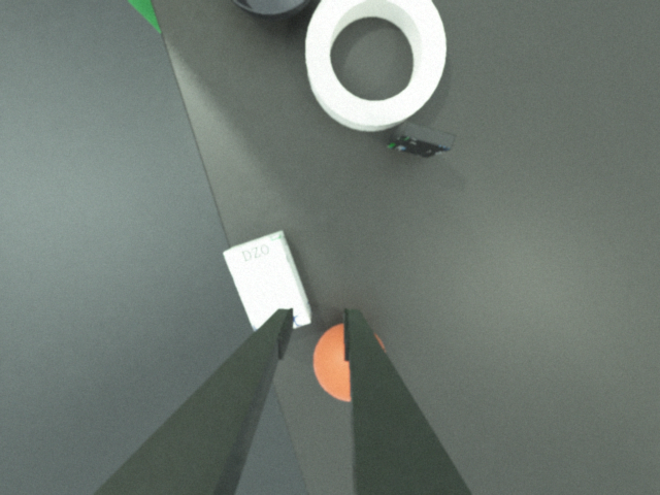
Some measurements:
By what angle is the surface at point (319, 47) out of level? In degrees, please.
0
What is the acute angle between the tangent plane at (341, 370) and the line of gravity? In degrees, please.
67
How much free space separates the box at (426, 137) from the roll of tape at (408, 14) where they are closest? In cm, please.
0.7
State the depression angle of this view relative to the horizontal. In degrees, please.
80
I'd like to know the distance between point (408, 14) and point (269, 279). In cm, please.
24.4
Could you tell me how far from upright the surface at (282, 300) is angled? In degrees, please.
90
